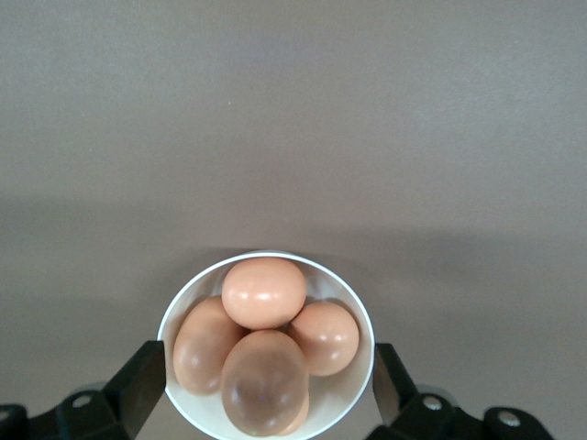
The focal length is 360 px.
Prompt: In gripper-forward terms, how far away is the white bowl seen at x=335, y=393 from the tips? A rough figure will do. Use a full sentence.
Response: For the fingertips to be even with the white bowl seen at x=335, y=393, the arm must advance 3 centimeters.

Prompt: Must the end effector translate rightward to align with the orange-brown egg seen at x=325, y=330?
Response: Yes.

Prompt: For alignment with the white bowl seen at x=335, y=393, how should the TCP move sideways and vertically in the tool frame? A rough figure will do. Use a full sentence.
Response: Relative to where the gripper currently aims, the white bowl seen at x=335, y=393 lies 3 centimeters to the right and 4 centimeters down.

